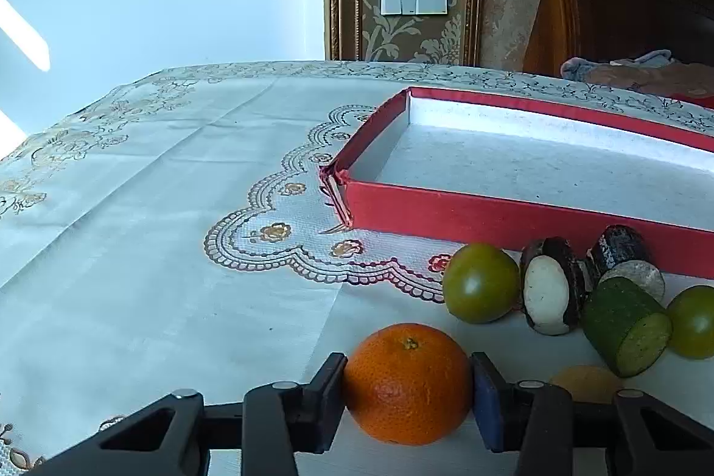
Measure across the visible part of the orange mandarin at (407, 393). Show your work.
Real size ≈ 3.8 cm
Edge pixels: (407, 323), (407, 445)
Size in the image = 445 - 323 = 122 px
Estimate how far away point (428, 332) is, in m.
0.14
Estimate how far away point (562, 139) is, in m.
0.38
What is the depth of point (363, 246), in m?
0.24
